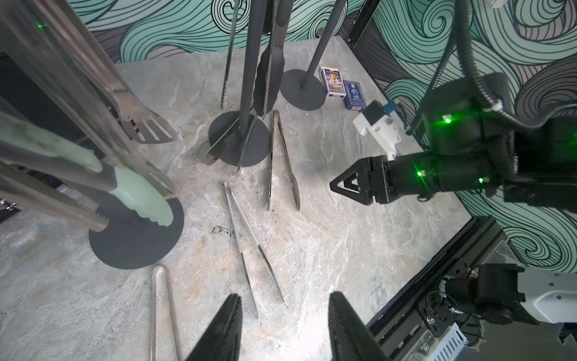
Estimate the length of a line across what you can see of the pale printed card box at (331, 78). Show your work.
Actual size: about 10.3 cm
Edges: (327, 67), (338, 97)
Apparent size = sqrt((338 - 327)^2 + (97 - 67)^2) = 32 px
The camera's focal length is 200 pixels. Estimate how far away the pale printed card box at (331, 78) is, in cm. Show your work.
Depth = focal length * actual size / apparent size = 200 * 10.3 / 32 = 64.4 cm
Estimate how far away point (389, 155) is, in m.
0.331
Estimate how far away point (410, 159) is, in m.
0.284
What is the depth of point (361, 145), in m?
0.575
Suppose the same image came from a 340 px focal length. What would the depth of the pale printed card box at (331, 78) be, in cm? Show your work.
Depth = focal length * actual size / apparent size = 340 * 10.3 / 32 = 109.4 cm
